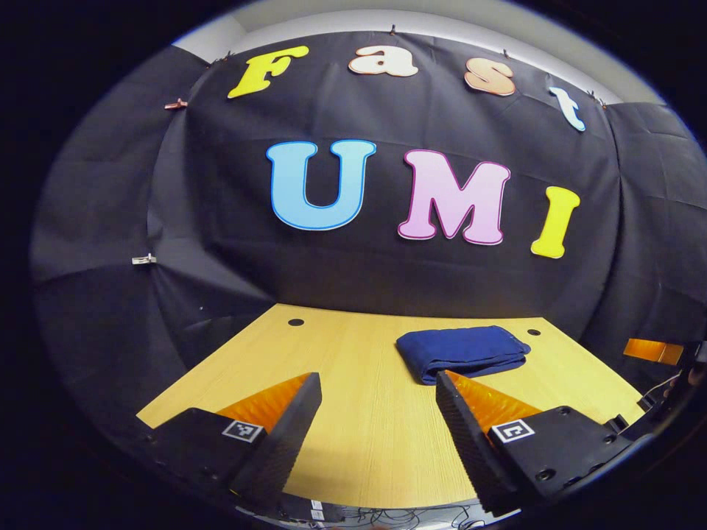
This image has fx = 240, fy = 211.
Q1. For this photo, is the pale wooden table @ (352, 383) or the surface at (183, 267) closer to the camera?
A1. The pale wooden table @ (352, 383).

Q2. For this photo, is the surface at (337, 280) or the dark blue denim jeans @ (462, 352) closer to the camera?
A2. The dark blue denim jeans @ (462, 352).

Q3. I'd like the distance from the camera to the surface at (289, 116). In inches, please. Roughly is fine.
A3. 23 in.

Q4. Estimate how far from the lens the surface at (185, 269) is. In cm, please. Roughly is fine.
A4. 74 cm.

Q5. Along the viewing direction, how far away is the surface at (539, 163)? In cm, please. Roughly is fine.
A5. 53 cm.

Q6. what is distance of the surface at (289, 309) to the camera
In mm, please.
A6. 877 mm.

